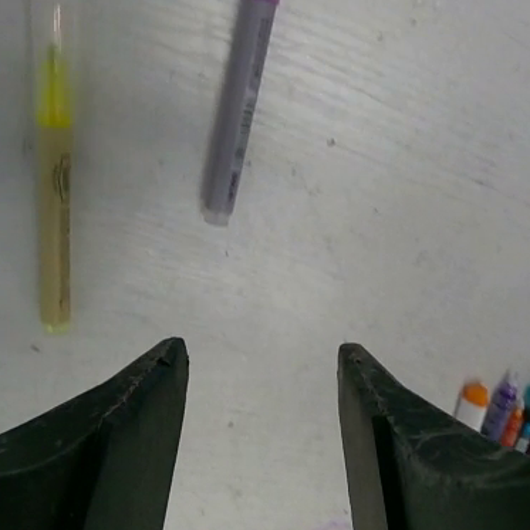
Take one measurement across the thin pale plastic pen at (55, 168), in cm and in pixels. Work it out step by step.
Real span: about 11.9 cm
Edges: (51, 4), (60, 331)
Apparent span = sqrt((60 - 51)^2 + (331 - 4)^2) = 327 px
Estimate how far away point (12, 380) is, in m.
0.23
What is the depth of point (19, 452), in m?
0.08
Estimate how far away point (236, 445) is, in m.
0.27
